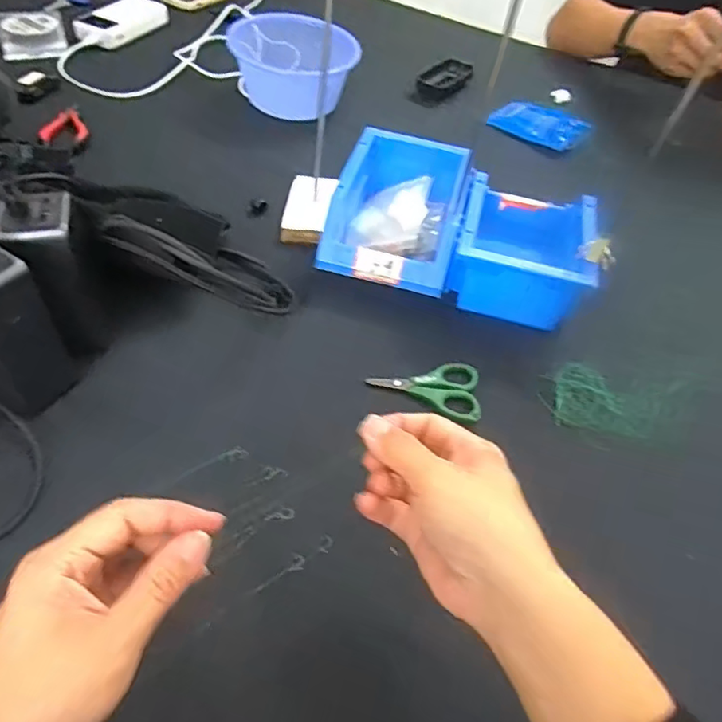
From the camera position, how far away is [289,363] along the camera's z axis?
60.3 cm

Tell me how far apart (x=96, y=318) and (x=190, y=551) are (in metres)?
0.28

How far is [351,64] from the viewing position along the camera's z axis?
766 mm

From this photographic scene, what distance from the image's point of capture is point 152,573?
254 millimetres

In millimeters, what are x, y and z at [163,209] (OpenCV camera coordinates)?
(-186, -143, 527)

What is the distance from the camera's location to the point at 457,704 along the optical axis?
1.113 feet

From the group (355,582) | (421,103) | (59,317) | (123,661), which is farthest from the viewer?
(421,103)

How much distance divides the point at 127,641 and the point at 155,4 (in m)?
1.02

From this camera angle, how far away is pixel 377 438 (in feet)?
1.03

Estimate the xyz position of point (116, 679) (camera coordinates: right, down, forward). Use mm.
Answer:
(-101, 132, 232)

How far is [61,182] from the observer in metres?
0.46

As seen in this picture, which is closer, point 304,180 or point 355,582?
point 355,582

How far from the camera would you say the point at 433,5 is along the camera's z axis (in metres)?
1.91

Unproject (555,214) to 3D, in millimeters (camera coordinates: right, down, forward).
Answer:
(214, -161, 615)

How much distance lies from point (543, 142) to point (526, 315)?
0.35 meters

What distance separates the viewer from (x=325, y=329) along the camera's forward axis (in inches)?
24.03

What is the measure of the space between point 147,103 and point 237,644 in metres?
0.72

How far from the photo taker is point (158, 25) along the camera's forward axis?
911mm

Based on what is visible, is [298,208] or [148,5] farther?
[148,5]

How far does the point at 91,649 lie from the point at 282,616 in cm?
15.6

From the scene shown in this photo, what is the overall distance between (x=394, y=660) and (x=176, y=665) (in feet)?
0.44

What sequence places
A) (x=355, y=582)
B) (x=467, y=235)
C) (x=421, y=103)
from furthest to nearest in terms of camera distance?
(x=421, y=103)
(x=467, y=235)
(x=355, y=582)
